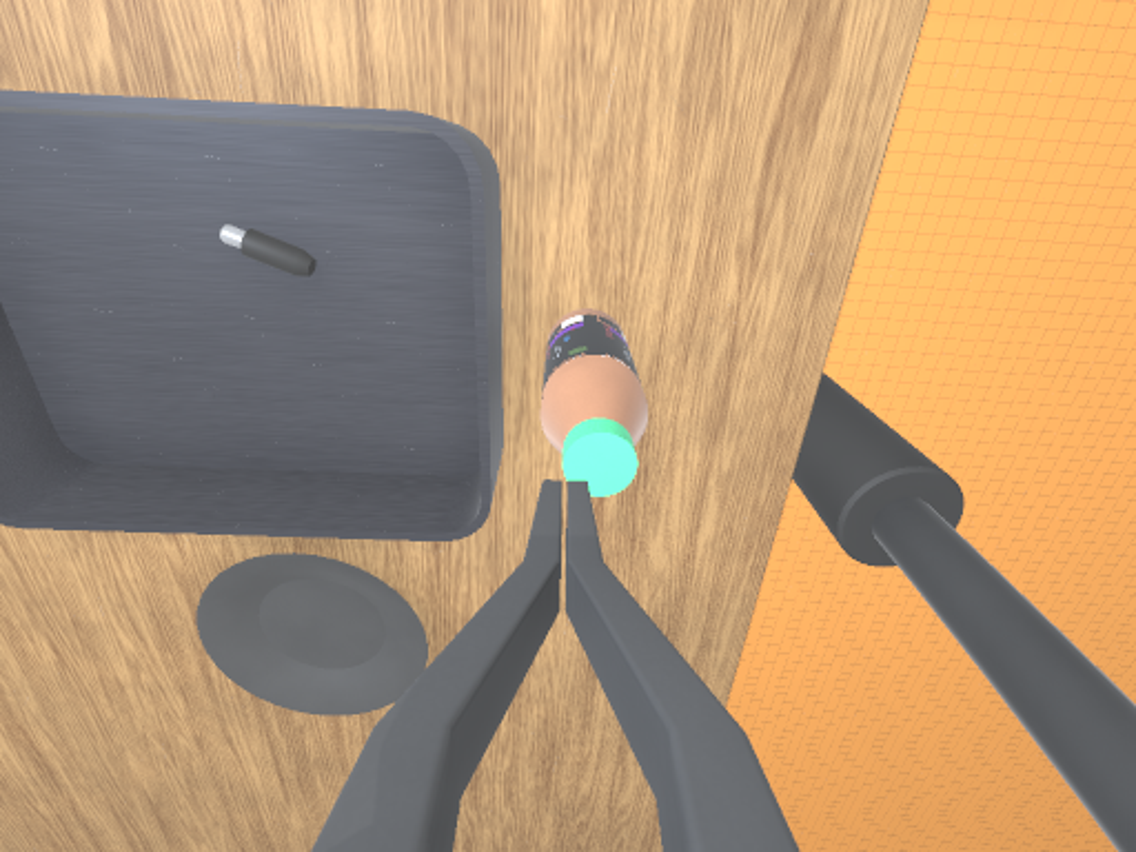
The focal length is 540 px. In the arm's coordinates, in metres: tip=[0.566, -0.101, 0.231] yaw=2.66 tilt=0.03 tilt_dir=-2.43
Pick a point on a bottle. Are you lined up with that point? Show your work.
Bottle: pixel (593, 400)
Going straight down, the gripper lands at: (564, 275)
Gap right in the image ≈ 0.013 m
Gap up in the image ≈ -0.028 m
Image right, in the arm's axes = (cos(yaw), sin(yaw)) = (cos(2.66), sin(2.66)) = (-0.886, 0.463)
Image up, in the arm's axes = (-sin(yaw), cos(yaw)) = (-0.463, -0.886)
Move = gap right * image right + gap up * image up = 0.013 * (-0.886, 0.463) + (-0.028) * (-0.463, -0.886) = (0.001, 0.031) m
New position = tip + move = (0.566, -0.101) + (0.001, 0.031) = (0.567, -0.070) m
Length of the move = sqrt(0.001^2 + 0.031^2) = 0.031 m
Lined up (within 0.02 m)? 0.031 >= 0.02, so no
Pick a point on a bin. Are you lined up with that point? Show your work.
Bin: pixel (234, 345)
Going straight down, the gripper lands at: (564, 275)
Gap right in the image ≈ -0.213 m
Gap up in the image ≈ -0.047 m
Image right, in the arm's axes = (cos(yaw), sin(yaw)) = (cos(2.66), sin(2.66)) = (-0.886, 0.463)
Image up, in the arm's axes = (-sin(yaw), cos(yaw)) = (-0.463, -0.886)
Move = gap right * image right + gap up * image up = -0.213 * (-0.886, 0.463) + (-0.047) * (-0.463, -0.886) = (0.210, -0.057) m
New position = tip + move = (0.566, -0.101) + (0.210, -0.057) = (0.776, -0.158) m
Length of the move = sqrt(0.210^2 + (-0.057)^2) = 0.218 m
Lined up (within 0.02 m)? 0.218 >= 0.02, so no
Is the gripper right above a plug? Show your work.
Plug: pixel (269, 251)
Going straight down, the gripper lands at: (564, 275)
Gap right in the image ≈ -0.169 m
Gap up in the image ≈ 0.014 m
Image right, in the arm's axes = (cos(yaw), sin(yaw)) = (cos(2.66), sin(2.66)) = (-0.886, 0.463)
Image up, in the arm's axes = (-sin(yaw), cos(yaw)) = (-0.463, -0.886)
Move = gap right * image right + gap up * image up = -0.169 * (-0.886, 0.463) + 0.014 * (-0.463, -0.886) = (0.143, -0.091) m
New position = tip + move = (0.566, -0.101) + (0.143, -0.091) = (0.709, -0.192) m
Length of the move = sqrt(0.143^2 + (-0.091)^2) = 0.169 m
Lined up (within 0.02 m)? 0.169 >= 0.02, so no
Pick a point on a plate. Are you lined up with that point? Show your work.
Plate: pixel (311, 633)
Going straight down, the gripper lands at: (564, 275)
Gap right in the image ≈ -0.213 m
Gap up in the image ≈ -0.302 m
Image right, in the arm's axes = (cos(yaw), sin(yaw)) = (cos(2.66), sin(2.66)) = (-0.886, 0.463)
Image up, in the arm's axes = (-sin(yaw), cos(yaw)) = (-0.463, -0.886)
Move = gap right * image right + gap up * image up = -0.213 * (-0.886, 0.463) + (-0.302) * (-0.463, -0.886) = (0.329, 0.169) m
New position = tip + move = (0.566, -0.101) + (0.329, 0.169) = (0.895, 0.068) m
Length of the move = sqrt(0.329^2 + 0.169^2) = 0.370 m
Lined up (within 0.02 m)? 0.370 >= 0.02, so no
